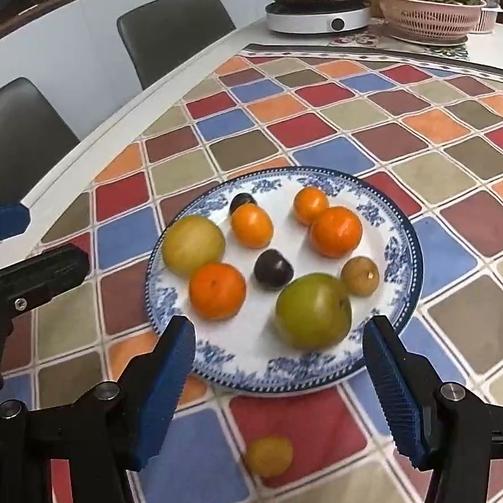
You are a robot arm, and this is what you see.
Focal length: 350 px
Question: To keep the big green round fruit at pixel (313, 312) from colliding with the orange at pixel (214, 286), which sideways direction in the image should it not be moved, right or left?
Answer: left

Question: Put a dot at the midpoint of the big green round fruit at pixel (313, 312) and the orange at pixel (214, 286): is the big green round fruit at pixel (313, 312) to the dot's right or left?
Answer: right

